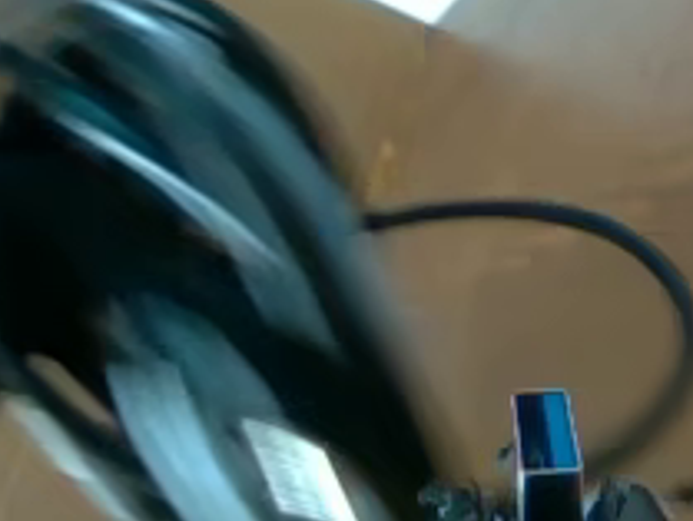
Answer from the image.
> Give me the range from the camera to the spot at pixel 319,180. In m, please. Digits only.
0.141
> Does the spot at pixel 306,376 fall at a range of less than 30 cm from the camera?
yep
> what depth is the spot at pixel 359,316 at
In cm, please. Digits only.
14.3
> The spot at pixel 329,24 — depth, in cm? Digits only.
105.0
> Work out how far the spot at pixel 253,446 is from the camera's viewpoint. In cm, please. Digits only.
15.6
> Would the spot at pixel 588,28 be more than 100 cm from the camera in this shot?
nope
